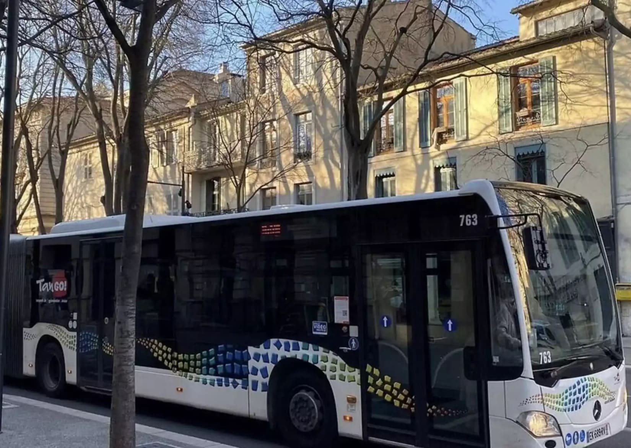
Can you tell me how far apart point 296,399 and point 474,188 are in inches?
132

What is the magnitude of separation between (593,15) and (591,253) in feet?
59.2

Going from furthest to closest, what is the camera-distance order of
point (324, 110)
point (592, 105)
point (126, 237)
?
point (324, 110)
point (592, 105)
point (126, 237)

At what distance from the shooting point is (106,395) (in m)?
11.1

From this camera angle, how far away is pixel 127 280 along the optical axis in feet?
19.0

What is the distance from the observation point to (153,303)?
10133 mm

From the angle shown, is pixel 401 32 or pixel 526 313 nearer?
pixel 526 313

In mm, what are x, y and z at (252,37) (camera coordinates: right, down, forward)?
(-1573, -4629, 17375)

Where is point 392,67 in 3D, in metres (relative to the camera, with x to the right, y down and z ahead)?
(2.62, -5.29, 23.62)

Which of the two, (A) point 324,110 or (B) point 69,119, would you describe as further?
(B) point 69,119

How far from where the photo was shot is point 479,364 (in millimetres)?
6477

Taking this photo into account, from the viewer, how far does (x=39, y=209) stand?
98.4 feet

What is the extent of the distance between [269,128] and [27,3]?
20708 mm

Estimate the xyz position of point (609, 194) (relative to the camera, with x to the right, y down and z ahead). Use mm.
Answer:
(9047, -919, 21547)

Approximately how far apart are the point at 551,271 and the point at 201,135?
30.1 metres

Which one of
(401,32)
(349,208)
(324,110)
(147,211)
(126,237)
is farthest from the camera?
(147,211)

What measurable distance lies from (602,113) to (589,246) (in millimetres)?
16329

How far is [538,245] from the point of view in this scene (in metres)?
6.25

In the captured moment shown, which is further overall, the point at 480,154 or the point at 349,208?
the point at 480,154

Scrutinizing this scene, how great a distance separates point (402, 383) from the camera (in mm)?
7148

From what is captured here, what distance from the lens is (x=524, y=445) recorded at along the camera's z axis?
6.15 meters

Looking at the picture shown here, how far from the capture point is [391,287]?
7.40 meters

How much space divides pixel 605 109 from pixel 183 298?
16836 mm
